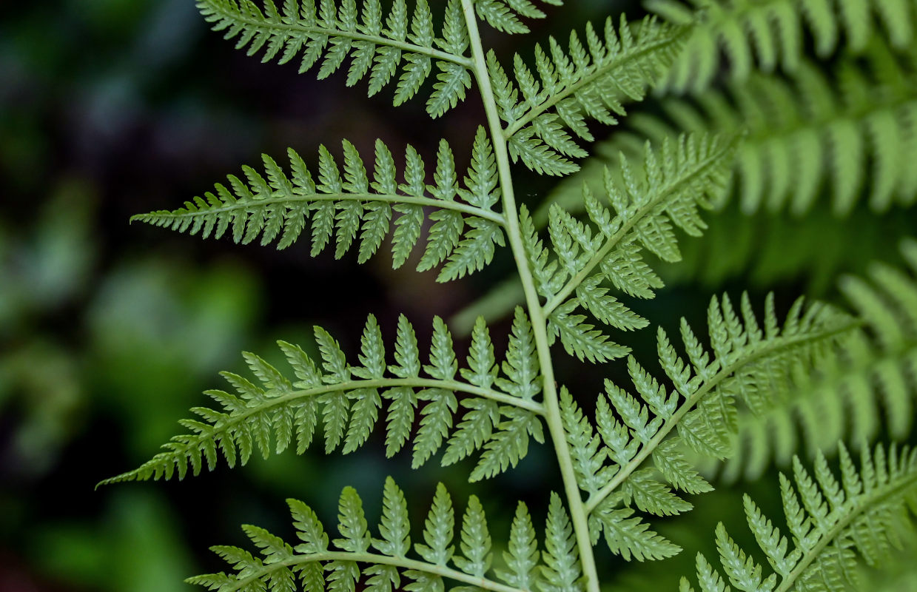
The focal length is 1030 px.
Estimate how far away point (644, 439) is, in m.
0.243
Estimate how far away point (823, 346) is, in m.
0.236
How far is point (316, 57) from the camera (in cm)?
24.4
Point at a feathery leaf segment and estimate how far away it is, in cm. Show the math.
Position in the image: (367, 400)
Edges: (103, 481), (539, 382)
Span in pixels = sqrt((539 - 103)^2 + (481 - 382)^2) = 447 px
True span: about 10.5 cm
Distance from the camera = focal length * true span / span in pixels = 1030 * 10.5 / 447 = 24.2 cm
